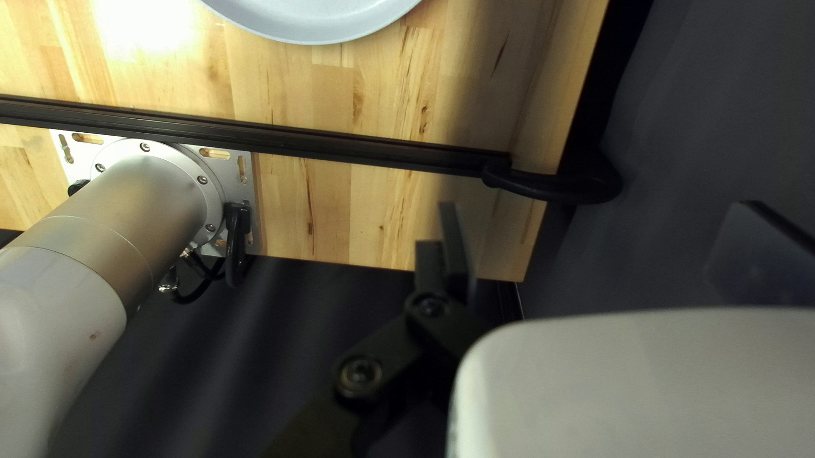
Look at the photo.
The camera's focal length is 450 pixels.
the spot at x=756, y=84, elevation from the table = 5.2 cm.
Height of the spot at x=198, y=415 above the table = 8.2 cm.
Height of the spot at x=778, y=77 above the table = 6.6 cm.
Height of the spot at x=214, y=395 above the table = 5.7 cm.
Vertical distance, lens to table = 38.1 cm.
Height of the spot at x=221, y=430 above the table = 9.7 cm.
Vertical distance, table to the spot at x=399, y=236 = 0.0 cm.
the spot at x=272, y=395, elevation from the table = 5.2 cm.
